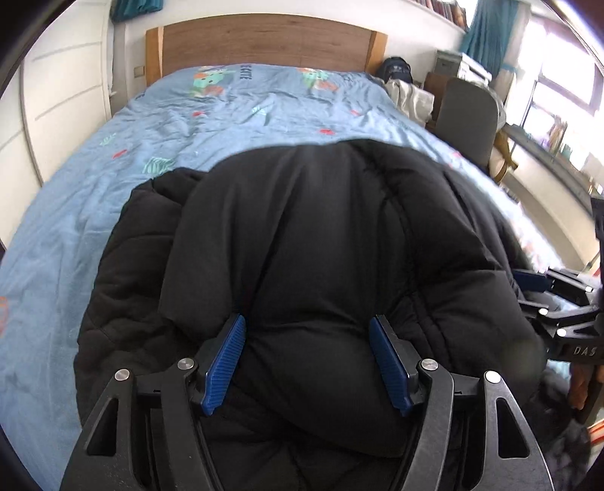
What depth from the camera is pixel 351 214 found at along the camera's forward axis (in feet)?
0.42

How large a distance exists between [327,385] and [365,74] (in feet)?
5.42

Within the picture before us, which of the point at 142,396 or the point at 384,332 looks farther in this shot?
the point at 384,332

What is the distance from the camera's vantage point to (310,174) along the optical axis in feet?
0.45

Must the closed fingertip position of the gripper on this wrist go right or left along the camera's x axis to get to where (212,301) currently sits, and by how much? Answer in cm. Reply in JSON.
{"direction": "left", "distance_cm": 4.5}

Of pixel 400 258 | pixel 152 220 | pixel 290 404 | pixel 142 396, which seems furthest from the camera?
pixel 152 220

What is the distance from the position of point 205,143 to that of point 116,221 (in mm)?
238

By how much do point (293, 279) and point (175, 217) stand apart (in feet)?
0.36

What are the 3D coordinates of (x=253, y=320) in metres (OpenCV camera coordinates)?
(-0.027, 0.032, 0.112)

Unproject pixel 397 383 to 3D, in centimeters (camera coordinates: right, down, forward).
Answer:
(3.4, 4.7, 7.2)

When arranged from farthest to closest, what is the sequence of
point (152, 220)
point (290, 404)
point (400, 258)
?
1. point (152, 220)
2. point (400, 258)
3. point (290, 404)

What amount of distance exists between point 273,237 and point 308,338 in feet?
0.17

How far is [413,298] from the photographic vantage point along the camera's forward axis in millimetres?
113

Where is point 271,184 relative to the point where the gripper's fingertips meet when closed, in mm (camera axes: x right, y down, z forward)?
(-20, -77, 1)

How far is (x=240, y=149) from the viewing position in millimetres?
393

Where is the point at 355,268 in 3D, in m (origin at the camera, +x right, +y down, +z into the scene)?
(0.025, 0.006, 0.116)

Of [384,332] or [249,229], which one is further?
[249,229]

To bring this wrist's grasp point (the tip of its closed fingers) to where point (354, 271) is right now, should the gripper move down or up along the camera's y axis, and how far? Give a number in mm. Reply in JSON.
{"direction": "up", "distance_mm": 28}

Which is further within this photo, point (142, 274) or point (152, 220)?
point (152, 220)

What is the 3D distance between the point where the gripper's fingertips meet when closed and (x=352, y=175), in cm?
9.4

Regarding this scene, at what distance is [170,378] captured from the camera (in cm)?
6.2

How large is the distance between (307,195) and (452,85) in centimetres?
140.5

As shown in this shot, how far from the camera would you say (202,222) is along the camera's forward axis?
4.62 inches

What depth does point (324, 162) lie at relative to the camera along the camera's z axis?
0.15 m

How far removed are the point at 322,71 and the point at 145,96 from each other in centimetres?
95.0

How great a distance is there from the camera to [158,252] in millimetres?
131

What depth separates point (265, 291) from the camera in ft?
0.37
